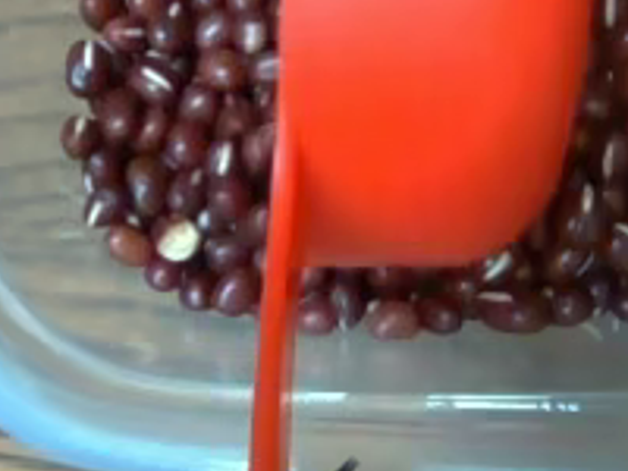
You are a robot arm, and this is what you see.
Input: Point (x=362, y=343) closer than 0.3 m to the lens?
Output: Yes
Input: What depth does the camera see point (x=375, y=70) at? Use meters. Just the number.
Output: 0.097
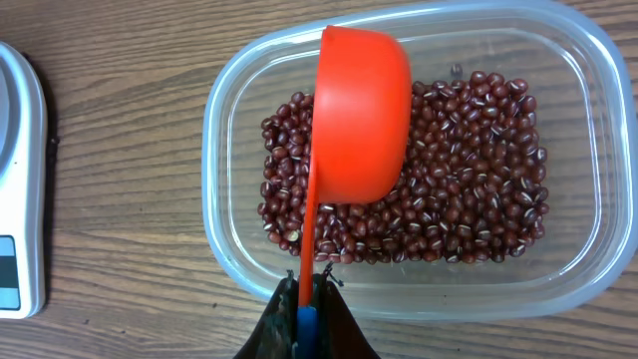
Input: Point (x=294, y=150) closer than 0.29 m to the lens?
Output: Yes
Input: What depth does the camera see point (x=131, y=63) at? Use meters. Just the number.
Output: 0.247
